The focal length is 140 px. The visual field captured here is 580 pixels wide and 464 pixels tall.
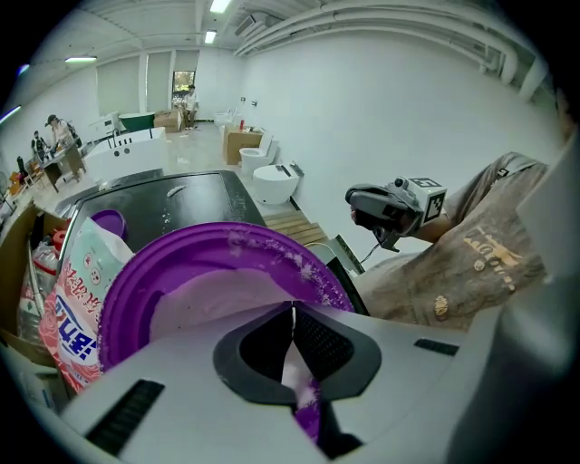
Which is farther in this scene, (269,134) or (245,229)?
(269,134)

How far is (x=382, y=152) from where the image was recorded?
37.38 inches

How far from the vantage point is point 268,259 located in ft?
0.409

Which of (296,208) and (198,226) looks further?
(296,208)

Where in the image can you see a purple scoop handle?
[308,413]

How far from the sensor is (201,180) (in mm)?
339

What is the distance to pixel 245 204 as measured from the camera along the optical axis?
0.339 m

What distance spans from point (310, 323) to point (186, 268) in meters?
0.110

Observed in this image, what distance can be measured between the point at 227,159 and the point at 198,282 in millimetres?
2738

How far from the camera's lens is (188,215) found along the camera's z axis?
0.868 feet

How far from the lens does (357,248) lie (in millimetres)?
1326

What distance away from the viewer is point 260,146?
2.142m

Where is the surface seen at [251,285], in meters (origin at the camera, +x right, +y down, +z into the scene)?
(-0.040, 0.055, 0.143)

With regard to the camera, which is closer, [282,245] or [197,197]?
[282,245]

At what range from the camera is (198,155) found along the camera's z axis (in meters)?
2.213

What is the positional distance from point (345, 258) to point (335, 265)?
1.081 metres

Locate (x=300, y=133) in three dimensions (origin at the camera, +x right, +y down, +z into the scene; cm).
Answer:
(17.1, -142.6, 164.4)

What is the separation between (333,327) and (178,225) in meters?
0.321
